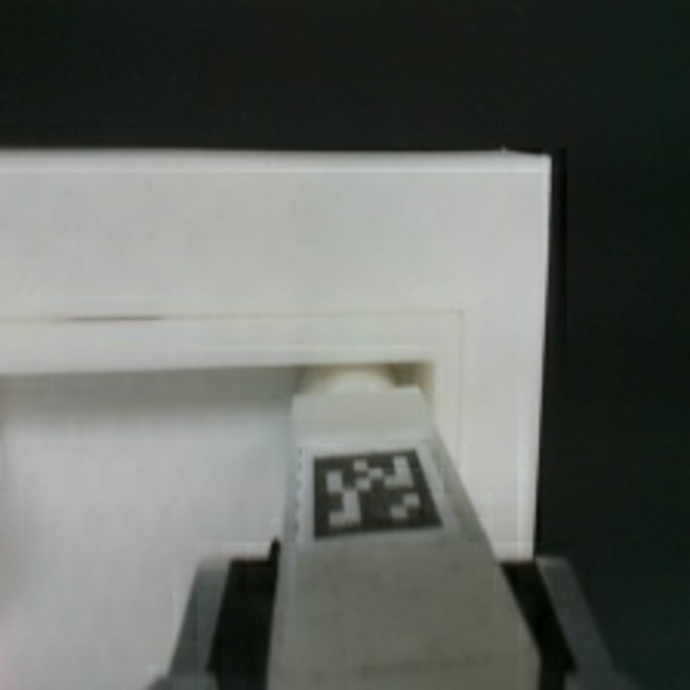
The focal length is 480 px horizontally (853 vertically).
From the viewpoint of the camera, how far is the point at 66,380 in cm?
13.7

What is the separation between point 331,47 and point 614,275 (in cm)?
9.3

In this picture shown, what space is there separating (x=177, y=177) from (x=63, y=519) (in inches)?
2.96

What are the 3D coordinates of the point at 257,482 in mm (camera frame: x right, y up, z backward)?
(-28, -24, -146)

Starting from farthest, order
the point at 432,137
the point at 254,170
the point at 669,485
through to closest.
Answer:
the point at 669,485 > the point at 432,137 > the point at 254,170

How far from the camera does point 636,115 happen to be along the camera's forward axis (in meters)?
0.142

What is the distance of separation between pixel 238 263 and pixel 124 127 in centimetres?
4.6

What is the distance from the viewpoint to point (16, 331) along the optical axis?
0.111 meters

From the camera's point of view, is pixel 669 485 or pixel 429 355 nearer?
pixel 429 355

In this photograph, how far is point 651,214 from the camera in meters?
0.147

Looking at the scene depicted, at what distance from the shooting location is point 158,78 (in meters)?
0.131

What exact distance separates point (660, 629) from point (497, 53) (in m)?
0.124

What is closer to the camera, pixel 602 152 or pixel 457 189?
pixel 457 189

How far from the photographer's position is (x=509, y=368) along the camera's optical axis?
0.393ft

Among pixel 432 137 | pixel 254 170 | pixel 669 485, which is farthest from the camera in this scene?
pixel 669 485

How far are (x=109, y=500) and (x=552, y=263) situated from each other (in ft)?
0.449

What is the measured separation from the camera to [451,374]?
0.390ft

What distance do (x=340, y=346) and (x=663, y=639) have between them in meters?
0.135

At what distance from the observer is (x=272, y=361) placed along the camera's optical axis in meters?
0.115

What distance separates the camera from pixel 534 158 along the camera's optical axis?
0.380ft

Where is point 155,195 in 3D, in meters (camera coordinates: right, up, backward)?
(-0.043, 0.018, -0.109)

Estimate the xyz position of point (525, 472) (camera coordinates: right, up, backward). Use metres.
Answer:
(0.044, -0.019, -0.123)

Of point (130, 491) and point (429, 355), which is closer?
point (429, 355)
